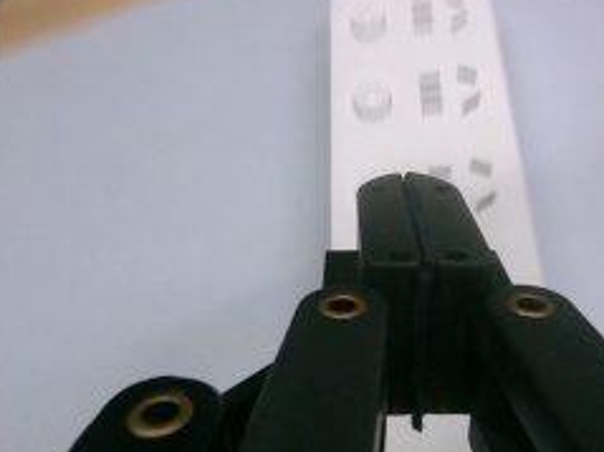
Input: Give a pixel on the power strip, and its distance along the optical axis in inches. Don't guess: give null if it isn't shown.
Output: (423,66), 8.6 in
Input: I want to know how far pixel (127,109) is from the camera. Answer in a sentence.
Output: By my estimate, pixel (127,109) is 11.5 in from the camera.
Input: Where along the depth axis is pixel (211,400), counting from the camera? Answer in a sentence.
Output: The depth at pixel (211,400) is 2.5 in.
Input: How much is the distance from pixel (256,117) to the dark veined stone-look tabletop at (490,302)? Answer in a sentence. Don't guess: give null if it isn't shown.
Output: null
